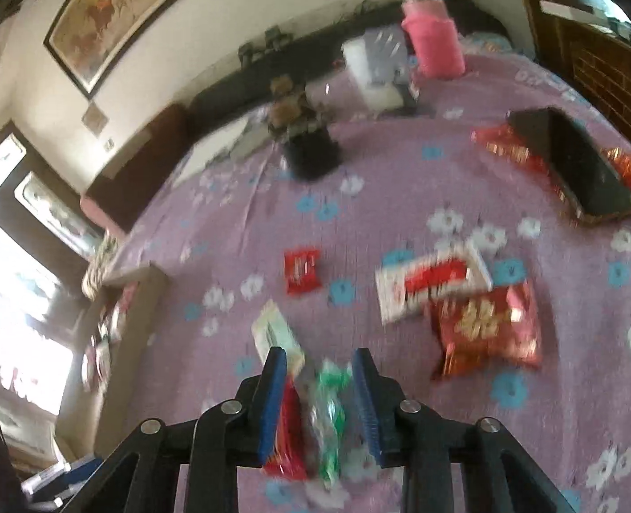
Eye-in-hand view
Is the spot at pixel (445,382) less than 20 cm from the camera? Yep.
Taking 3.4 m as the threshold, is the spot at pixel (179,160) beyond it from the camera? Nope.
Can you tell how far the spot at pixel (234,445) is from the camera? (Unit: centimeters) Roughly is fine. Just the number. 6
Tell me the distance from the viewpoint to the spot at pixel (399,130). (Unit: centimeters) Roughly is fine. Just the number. 28
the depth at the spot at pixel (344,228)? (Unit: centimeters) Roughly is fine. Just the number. 23
